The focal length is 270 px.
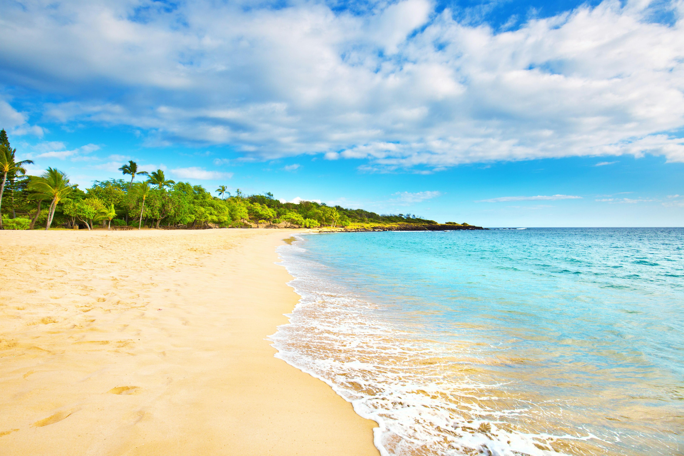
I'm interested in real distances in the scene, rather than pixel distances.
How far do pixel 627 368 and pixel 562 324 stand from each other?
1999mm

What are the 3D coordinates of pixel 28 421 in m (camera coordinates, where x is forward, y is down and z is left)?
(1.99, 1.42, 2.31)

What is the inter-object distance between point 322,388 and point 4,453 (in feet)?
7.88

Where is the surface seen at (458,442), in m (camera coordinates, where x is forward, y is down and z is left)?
(2.36, 1.87, -1.01)

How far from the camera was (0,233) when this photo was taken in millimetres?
17141

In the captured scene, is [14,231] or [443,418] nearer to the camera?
[443,418]

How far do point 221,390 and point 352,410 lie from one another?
4.46ft

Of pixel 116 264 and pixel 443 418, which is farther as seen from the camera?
pixel 116 264

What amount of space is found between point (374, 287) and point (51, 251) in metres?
11.6

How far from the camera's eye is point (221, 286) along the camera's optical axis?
7.35 meters

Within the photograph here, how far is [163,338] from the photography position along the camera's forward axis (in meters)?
3.88

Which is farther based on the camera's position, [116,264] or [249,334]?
[116,264]

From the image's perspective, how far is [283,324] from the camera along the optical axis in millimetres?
5246

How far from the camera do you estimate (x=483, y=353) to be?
436cm

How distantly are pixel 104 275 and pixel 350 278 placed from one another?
7628mm

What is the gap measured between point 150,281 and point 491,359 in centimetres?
771

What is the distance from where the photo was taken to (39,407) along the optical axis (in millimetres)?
2174

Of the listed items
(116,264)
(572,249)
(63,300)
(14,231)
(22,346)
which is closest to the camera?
(22,346)

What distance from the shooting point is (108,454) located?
5.92 feet

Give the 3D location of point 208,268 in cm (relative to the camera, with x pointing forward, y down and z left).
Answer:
(959, 144, 473)

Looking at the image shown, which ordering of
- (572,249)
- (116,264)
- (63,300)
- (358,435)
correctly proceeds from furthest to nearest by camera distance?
1. (572,249)
2. (116,264)
3. (63,300)
4. (358,435)

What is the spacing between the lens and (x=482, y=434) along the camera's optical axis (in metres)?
2.49

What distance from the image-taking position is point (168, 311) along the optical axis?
500 centimetres
